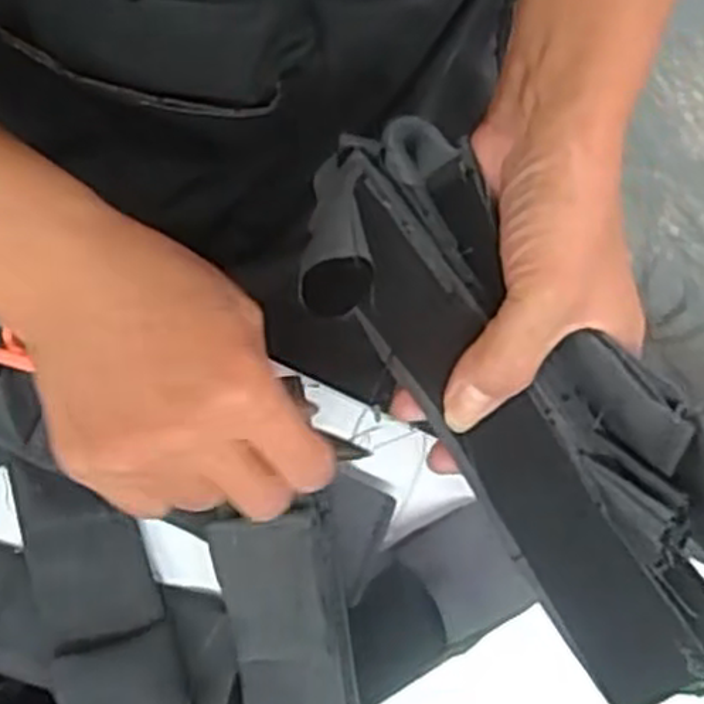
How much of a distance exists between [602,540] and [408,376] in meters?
0.085

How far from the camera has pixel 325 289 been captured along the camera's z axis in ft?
1.041

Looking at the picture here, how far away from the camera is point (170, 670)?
1.244 ft

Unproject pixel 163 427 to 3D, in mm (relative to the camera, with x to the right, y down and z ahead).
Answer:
(-55, 20, 274)

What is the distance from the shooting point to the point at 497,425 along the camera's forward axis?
1.024ft

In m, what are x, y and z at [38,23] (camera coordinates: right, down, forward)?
(-0.146, -0.153, 0.410)

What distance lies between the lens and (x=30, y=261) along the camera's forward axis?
28.2 cm

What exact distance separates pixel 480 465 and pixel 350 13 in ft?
0.664

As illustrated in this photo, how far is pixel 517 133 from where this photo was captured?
0.314 metres

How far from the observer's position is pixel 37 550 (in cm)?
38.9

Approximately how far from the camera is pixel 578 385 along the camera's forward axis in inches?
12.20

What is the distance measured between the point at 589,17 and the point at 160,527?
26.9 centimetres

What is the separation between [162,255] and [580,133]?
0.141 metres

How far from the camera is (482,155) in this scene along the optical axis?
32.3 cm

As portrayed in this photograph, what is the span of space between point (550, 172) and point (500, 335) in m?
0.055

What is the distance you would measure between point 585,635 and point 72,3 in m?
0.314

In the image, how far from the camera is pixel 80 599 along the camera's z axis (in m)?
0.385

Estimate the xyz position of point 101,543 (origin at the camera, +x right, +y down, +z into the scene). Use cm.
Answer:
(-10.4, 7.6, 39.6)
